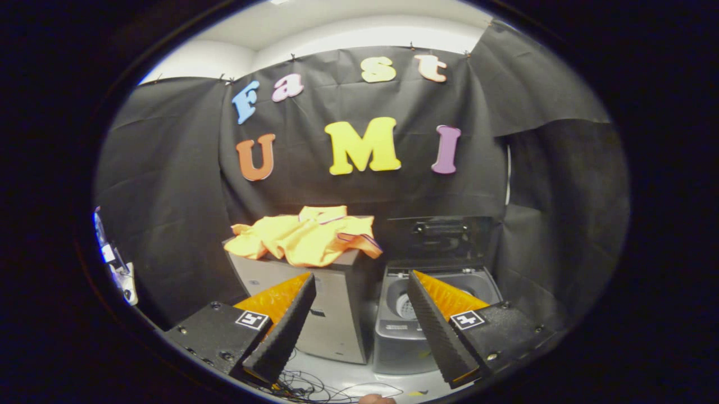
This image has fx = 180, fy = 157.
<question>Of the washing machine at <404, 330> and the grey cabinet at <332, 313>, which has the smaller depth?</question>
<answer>the washing machine</answer>
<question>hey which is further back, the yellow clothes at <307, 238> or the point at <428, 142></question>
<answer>the point at <428, 142></answer>
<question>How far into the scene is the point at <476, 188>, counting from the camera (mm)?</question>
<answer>approx. 825mm</answer>
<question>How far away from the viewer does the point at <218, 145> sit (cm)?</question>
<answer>approx. 90.3cm</answer>
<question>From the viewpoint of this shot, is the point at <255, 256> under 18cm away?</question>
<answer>no</answer>
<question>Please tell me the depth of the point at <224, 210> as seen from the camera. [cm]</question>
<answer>approx. 97.2cm</answer>
